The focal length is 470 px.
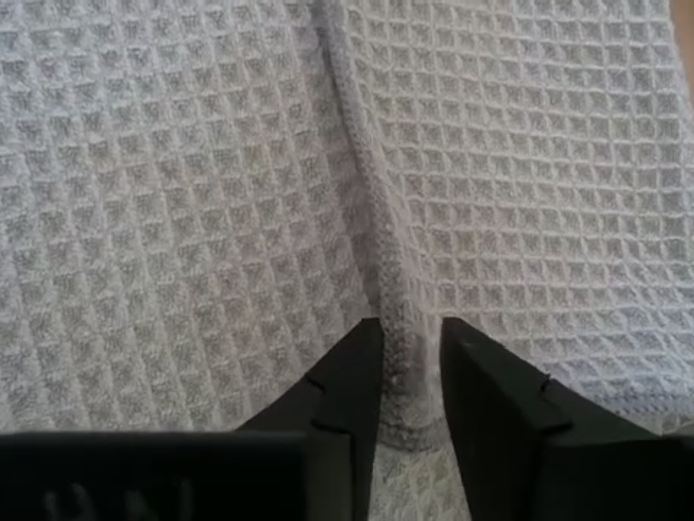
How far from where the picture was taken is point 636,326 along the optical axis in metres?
0.13

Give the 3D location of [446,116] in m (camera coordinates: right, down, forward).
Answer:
(0.029, -0.041, 0.134)

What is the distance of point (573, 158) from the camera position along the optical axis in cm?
14.1

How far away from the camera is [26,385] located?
100 mm

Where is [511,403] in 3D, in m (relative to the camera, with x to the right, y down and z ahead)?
(0.024, 0.021, 0.066)

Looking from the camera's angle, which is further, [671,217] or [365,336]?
[671,217]

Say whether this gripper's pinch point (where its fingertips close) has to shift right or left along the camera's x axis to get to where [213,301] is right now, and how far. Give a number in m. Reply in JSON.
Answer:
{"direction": "left", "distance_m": 0.046}

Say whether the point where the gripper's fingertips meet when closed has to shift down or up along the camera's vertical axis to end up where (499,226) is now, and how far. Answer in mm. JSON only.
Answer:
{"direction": "up", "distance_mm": 30}

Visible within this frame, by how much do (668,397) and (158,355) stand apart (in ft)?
0.45

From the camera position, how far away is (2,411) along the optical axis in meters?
0.10

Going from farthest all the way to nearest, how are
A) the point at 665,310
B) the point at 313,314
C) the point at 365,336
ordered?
1. the point at 665,310
2. the point at 313,314
3. the point at 365,336

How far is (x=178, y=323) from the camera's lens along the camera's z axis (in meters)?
0.11

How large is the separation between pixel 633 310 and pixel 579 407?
8.8 centimetres

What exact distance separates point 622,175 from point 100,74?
15.0 centimetres

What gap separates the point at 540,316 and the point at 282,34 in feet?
0.34

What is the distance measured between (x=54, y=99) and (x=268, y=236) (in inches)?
2.27

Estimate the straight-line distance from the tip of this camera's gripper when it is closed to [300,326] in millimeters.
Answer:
27

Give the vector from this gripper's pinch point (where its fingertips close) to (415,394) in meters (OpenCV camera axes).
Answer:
(0.002, 0.013, 0.005)

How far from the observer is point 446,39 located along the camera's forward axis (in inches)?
5.40

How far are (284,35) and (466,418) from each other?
10.7 cm

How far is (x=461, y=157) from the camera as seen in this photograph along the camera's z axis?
0.13 meters

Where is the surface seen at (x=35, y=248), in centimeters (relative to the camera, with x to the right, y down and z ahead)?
(-6.8, -0.3, 10.4)

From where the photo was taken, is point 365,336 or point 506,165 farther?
point 506,165

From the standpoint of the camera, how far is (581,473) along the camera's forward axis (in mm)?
48

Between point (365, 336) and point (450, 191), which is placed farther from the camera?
point (450, 191)

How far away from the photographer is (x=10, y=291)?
0.10 meters

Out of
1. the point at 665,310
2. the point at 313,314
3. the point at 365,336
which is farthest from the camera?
the point at 665,310
